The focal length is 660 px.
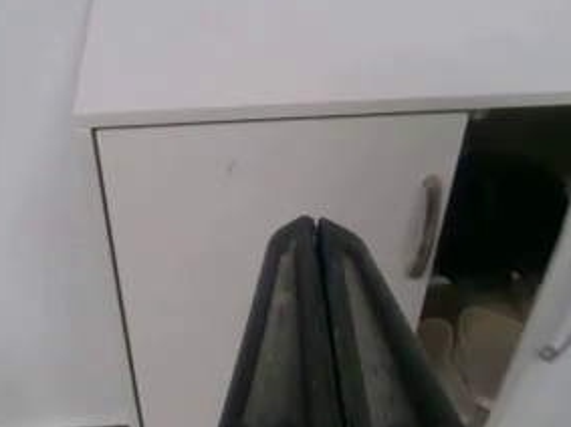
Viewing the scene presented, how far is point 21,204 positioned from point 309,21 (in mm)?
402

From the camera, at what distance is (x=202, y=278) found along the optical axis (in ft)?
1.649

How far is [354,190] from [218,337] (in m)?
0.171

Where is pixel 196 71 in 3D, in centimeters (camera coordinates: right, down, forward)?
(-6.2, -9.8, 46.4)

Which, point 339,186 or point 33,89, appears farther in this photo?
point 33,89

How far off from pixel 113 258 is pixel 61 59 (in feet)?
0.910

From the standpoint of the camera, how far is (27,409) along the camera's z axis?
3.078ft

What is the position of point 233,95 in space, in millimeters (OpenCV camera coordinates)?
(-35, -77, 438)

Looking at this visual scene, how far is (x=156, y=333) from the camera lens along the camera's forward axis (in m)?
0.528

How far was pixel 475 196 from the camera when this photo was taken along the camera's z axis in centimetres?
65.8

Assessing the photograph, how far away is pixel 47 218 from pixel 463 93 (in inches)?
19.99

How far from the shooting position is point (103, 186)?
0.443 metres

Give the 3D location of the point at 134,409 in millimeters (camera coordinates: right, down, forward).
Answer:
(-136, 177, 574)

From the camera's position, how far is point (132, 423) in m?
0.586

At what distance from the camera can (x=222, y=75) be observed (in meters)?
0.460

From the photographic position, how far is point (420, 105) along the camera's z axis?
0.452m

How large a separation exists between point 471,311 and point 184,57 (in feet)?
1.626

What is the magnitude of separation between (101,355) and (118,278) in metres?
0.449

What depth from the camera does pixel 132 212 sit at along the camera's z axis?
0.458 m
